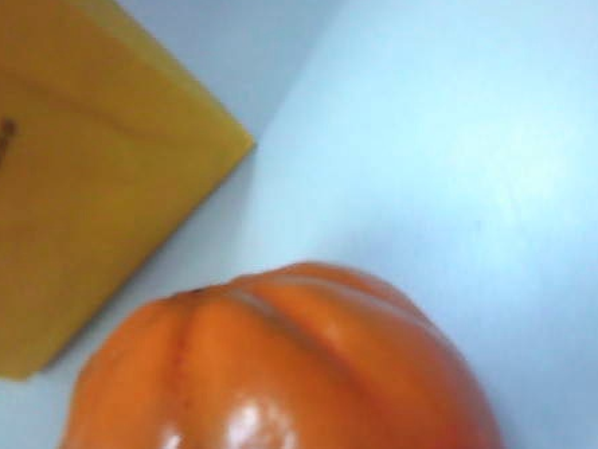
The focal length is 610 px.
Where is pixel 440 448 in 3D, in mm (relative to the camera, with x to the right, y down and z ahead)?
(20, 32, 85)

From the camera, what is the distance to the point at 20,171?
133 mm

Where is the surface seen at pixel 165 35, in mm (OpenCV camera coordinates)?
(-42, -59, 200)

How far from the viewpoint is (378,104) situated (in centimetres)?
16.5

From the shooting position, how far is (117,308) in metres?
0.181

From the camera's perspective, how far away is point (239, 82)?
0.184 metres

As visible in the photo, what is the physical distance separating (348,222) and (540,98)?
0.056 m

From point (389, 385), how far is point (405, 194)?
0.076 meters

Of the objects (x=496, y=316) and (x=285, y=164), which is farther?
(x=285, y=164)

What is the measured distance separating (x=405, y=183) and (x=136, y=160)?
0.220 feet

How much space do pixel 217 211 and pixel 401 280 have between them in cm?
5.8

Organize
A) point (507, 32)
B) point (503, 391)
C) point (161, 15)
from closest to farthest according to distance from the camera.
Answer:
point (503, 391)
point (507, 32)
point (161, 15)

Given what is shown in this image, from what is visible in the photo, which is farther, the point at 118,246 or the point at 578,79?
the point at 118,246

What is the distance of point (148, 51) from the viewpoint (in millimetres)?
146

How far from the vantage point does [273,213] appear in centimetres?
17.0

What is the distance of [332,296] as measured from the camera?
99 millimetres

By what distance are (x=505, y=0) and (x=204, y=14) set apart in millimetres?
90

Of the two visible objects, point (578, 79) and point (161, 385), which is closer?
point (161, 385)

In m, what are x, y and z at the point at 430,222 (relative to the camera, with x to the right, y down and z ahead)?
(0.033, -0.001, 0.152)

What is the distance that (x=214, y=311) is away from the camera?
0.093 m

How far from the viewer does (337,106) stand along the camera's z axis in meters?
0.170

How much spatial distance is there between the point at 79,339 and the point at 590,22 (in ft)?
0.534

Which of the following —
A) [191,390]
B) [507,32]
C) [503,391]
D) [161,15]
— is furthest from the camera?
[161,15]
